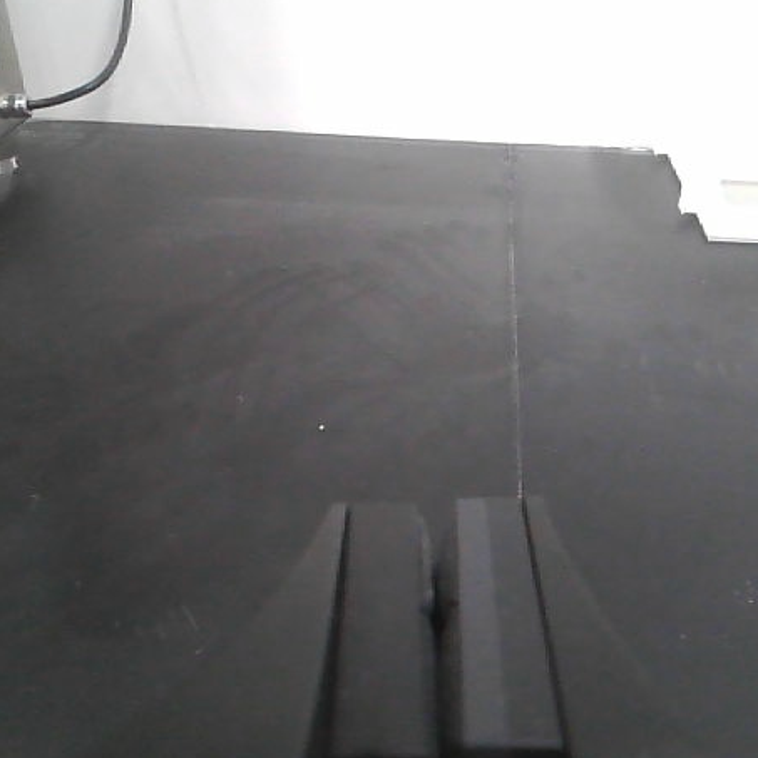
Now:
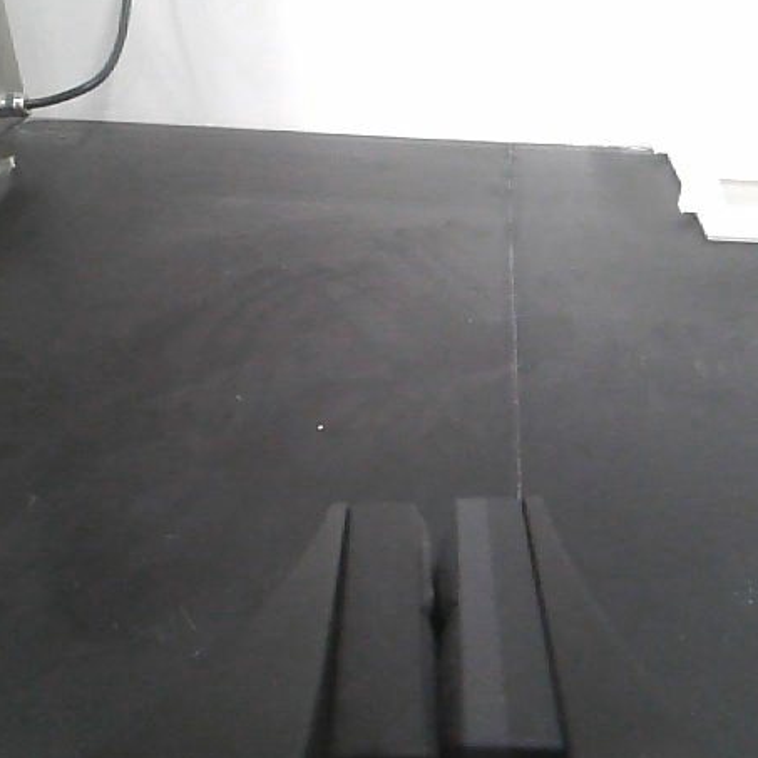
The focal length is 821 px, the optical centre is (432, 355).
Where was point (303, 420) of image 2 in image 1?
[305, 421]
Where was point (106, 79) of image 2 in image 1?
[108, 79]
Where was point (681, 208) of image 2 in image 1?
[682, 208]
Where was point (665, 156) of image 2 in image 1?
[665, 156]
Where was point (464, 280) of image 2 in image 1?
[465, 280]
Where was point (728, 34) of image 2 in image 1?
[729, 35]
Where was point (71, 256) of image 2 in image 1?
[72, 257]
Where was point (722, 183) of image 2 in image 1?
[722, 183]
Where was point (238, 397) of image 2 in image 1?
[239, 397]
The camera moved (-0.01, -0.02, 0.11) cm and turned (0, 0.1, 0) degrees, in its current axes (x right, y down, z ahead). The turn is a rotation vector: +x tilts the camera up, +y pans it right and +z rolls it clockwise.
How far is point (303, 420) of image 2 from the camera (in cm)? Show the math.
In image 1: (305, 421)
Lens distortion: small
Without the rotation = (305, 421) rotated by (0, -0.1, 0) degrees = (304, 421)
Parallax in x = 304 - 303 = 1 px, too small to triangulate
Estimated depth ≈ 39.2 cm
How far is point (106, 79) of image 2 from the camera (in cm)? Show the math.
In image 1: (108, 79)
Lens distortion: small
Without the rotation = (108, 79) rotated by (0, -0.1, 0) degrees = (106, 79)
Parallax in x = 106 - 106 = 0 px, too small to triangulate
Estimated depth ≈ 75.8 cm
